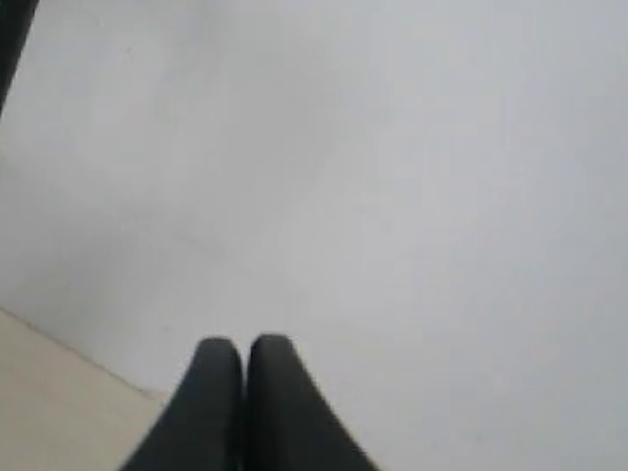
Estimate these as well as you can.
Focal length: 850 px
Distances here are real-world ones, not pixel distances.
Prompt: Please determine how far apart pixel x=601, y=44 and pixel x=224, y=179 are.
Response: Around 27.2 centimetres.

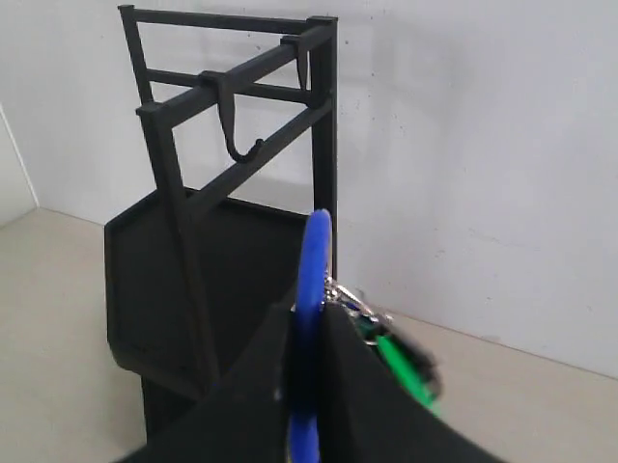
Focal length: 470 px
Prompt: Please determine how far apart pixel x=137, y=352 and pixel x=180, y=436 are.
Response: Around 35.0 centimetres.

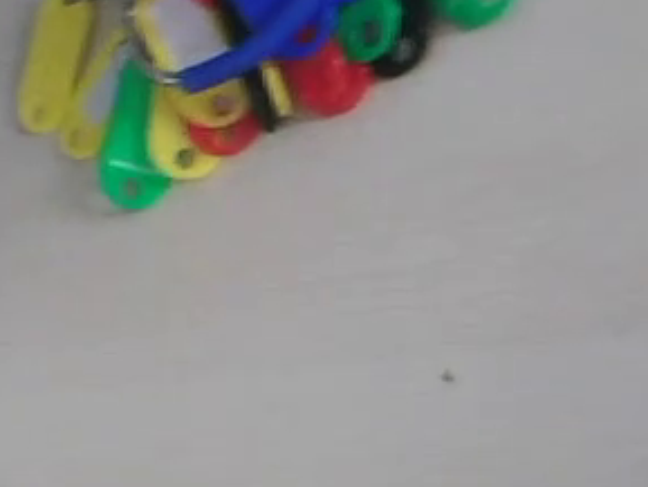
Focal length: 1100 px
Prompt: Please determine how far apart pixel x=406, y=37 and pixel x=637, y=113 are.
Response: Around 6.1 centimetres.

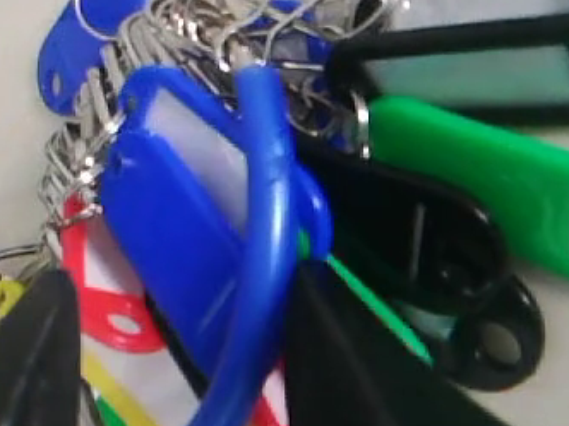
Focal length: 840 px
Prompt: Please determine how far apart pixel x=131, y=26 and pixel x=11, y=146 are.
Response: Around 7.0 centimetres.

